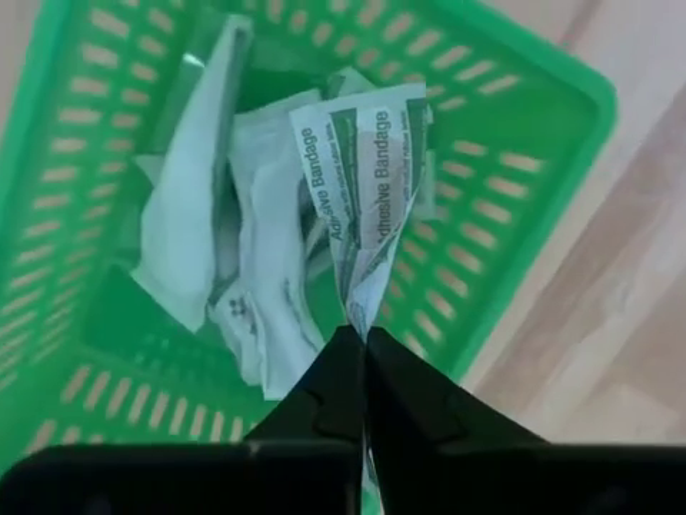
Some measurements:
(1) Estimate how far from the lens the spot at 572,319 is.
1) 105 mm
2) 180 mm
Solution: 2) 180 mm
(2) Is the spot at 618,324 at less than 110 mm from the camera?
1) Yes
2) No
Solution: 2) No
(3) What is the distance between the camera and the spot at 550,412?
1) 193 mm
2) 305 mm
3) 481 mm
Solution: 1) 193 mm
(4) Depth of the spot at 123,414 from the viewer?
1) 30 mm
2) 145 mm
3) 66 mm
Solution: 2) 145 mm
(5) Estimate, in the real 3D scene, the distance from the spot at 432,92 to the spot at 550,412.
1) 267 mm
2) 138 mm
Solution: 2) 138 mm
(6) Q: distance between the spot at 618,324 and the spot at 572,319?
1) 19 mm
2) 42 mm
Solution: 1) 19 mm
